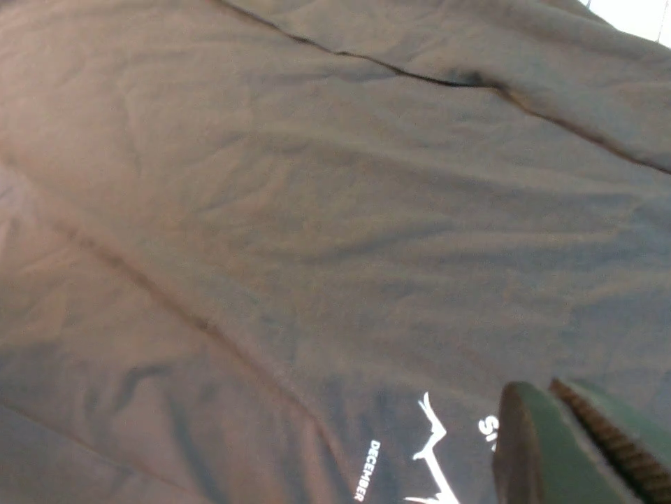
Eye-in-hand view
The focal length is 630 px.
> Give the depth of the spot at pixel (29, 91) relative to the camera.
about 18.0 inches
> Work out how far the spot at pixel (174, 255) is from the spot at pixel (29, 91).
about 7.5 inches
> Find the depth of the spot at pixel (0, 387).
about 13.8 inches
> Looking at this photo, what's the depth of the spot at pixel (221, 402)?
about 13.1 inches
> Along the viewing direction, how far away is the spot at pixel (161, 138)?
about 16.6 inches
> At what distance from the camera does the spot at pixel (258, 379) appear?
about 13.2 inches
